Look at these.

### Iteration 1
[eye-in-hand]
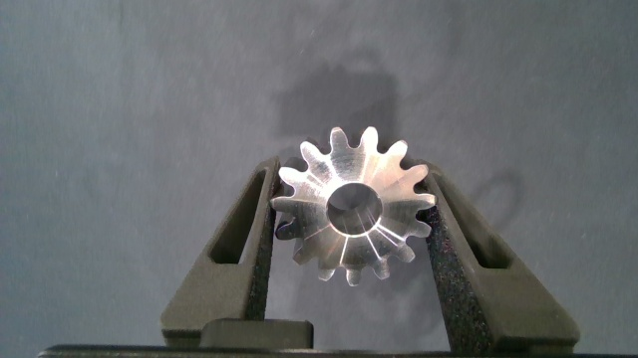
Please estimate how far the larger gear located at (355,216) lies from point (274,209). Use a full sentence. From the larger gear located at (355,216) to point (274,209) it is 1.2 inches.

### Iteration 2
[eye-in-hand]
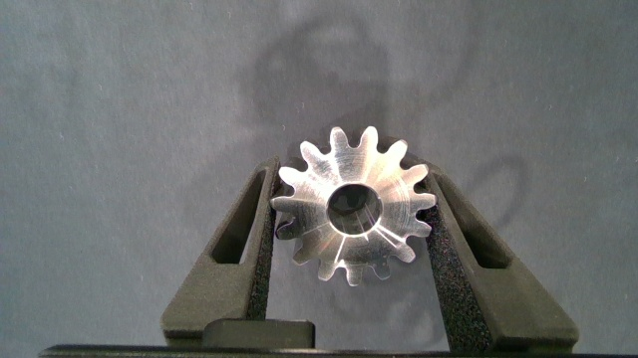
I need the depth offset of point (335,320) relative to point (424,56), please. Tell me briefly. Relative to point (424,56), point (335,320) is further back by 1.4 inches.
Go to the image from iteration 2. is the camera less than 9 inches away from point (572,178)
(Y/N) Y
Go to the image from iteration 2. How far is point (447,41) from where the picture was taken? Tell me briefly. The range from the camera to point (447,41) is 5.0 inches.
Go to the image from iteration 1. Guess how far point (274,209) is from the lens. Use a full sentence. From where the picture was taken, point (274,209) is about 3.8 inches away.
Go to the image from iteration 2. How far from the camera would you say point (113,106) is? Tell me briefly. The photo places point (113,106) at a depth of 5.2 inches.
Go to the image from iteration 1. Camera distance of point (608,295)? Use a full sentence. Relative to the camera, point (608,295) sits at a depth of 7.3 inches.
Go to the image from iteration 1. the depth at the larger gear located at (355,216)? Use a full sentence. The depth of the larger gear located at (355,216) is 4.4 inches.
